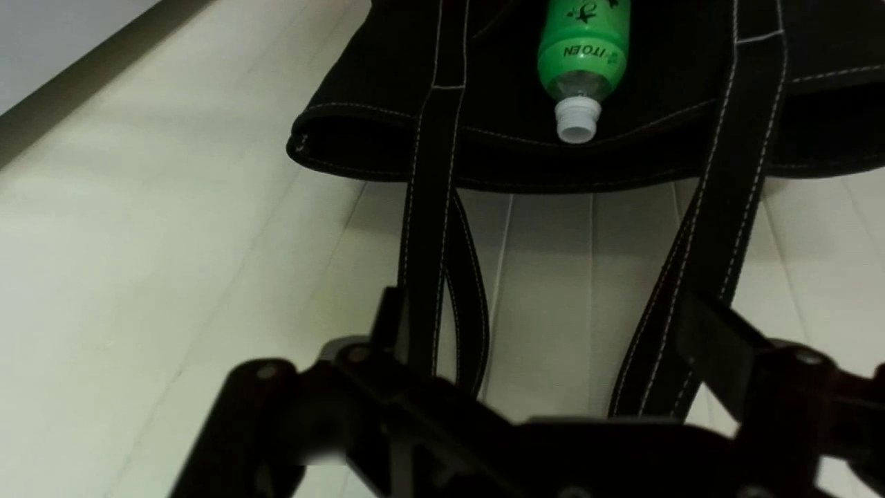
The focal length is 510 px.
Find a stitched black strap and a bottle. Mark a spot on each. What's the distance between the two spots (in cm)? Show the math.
Stitched black strap: pixel (738, 146), depth ≈ 27.7 cm
Bottle: pixel (585, 39), depth ≈ 34.7 cm
Offset across the image ≈ 10.9 cm
Depth offset = 34.7 − 27.7 = 7.0 cm
Total distance = √(offset across the image² + depth offset²) = √(10.9² + 7.0²) = 13.0 cm
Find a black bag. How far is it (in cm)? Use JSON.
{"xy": [744, 102], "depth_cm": 28.5}
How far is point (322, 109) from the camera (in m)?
0.390
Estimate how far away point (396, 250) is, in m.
0.497
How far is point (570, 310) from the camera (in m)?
0.432
